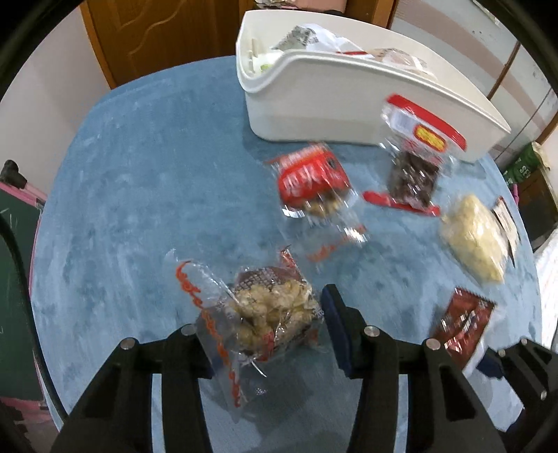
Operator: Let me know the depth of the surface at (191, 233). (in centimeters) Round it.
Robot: 14
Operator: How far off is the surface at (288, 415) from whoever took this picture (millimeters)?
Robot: 95
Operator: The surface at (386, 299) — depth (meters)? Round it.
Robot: 0.12
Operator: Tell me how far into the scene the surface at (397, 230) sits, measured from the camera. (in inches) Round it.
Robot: 6
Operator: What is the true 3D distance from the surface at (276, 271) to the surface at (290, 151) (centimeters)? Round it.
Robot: 11
